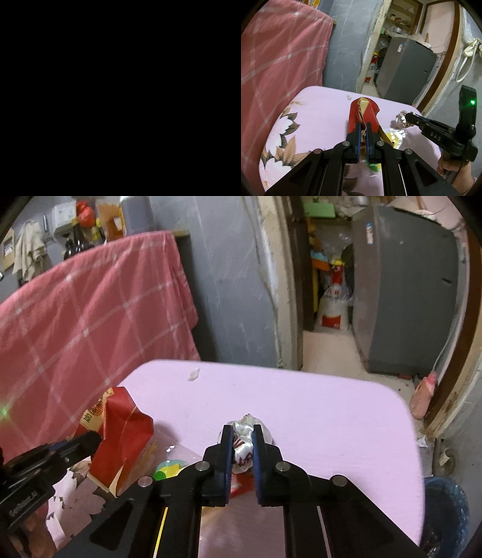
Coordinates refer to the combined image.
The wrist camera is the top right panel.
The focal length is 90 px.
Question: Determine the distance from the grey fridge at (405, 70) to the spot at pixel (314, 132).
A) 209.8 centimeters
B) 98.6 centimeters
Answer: B

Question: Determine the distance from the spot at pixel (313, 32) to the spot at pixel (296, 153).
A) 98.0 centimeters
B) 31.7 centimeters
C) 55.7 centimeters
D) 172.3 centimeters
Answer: B

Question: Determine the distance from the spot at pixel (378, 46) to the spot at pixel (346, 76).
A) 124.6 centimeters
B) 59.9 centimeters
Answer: A

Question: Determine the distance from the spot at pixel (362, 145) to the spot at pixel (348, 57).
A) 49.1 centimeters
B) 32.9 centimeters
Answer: A

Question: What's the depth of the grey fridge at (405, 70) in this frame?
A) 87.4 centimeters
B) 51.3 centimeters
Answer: A

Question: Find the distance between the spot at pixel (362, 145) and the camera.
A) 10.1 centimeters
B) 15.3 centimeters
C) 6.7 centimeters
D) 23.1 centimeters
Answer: A

